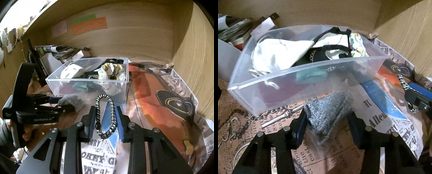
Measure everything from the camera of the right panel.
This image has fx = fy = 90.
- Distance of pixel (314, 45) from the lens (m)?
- ~0.187 meters
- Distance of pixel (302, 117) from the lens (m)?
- ~0.099 meters
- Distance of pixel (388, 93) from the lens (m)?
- ~0.175 meters
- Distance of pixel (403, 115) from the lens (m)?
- ~0.135 meters
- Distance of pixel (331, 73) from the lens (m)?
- ~0.120 meters
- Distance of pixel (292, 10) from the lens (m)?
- ~0.217 meters
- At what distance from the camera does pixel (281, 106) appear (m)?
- ~0.135 meters
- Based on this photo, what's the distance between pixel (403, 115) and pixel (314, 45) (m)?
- ~0.240 meters
